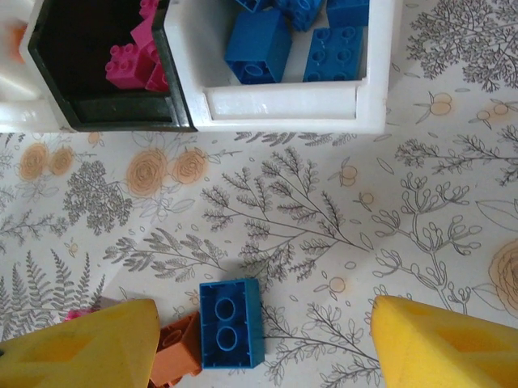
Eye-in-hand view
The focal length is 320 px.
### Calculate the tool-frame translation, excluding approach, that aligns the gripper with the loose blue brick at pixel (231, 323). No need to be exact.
2 centimeters to the left / 7 centimeters down

